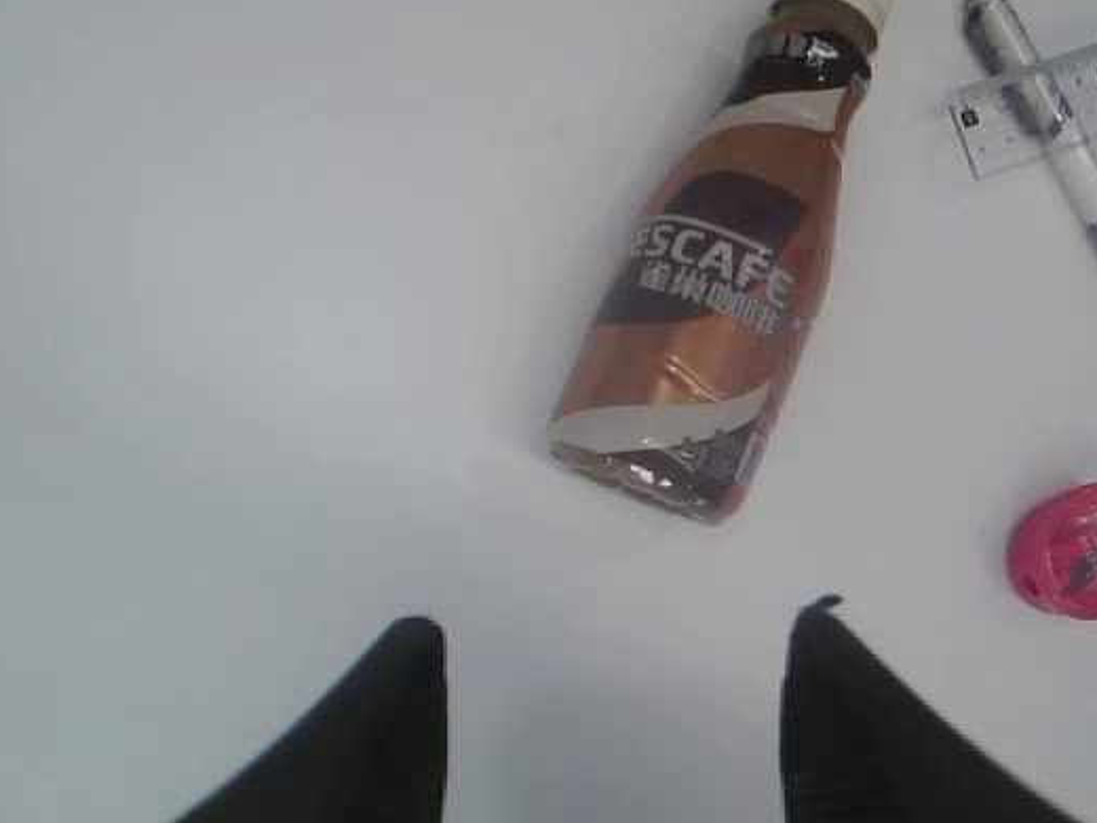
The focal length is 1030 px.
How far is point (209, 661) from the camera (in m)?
0.30
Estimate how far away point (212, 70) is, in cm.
30.5
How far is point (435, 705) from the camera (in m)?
0.11
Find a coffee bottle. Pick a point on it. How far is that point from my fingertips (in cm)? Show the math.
Where the fingertips would meet: at (618, 690), depth: about 12.0 cm
Coffee bottle: at (722, 326), depth: about 26.4 cm
Ahead = object depth - fingertip depth = 26.4 - 12.0 = 14.4 cm
Right of the fingertips: about 2.9 cm
Down from the fingertips: about -5.5 cm
Distance = sqrt(ahead^2 + right^2 + down^2) = sqrt(14.4^2 + 2.9^2 + (-5.5)^2) = 15.7 cm
